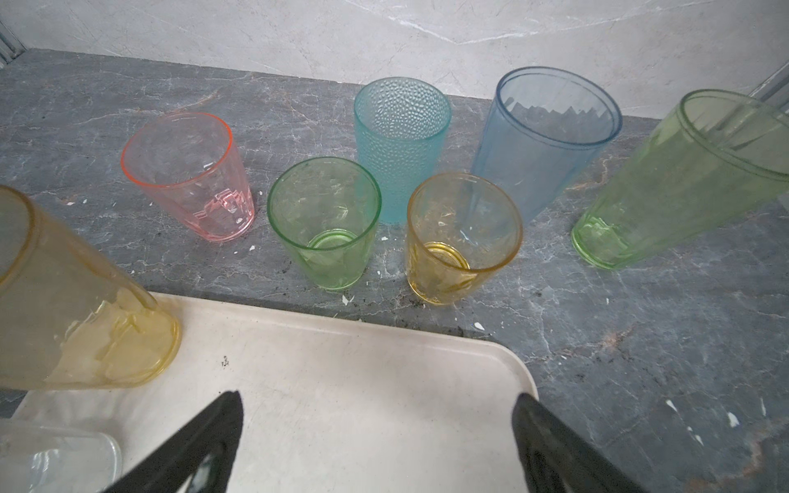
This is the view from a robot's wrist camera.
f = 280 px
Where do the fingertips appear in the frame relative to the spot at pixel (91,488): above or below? above
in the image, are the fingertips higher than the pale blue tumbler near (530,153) no
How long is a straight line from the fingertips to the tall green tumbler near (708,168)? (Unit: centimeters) 24.9
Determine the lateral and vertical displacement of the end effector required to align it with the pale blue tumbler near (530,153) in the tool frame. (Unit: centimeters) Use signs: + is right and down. (9.8, -5.8)
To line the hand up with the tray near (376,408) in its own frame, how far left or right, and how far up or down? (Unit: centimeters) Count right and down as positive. (-0.4, 11.4)
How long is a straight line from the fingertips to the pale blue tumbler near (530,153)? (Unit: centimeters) 17.2
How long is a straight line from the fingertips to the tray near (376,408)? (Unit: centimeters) 13.9
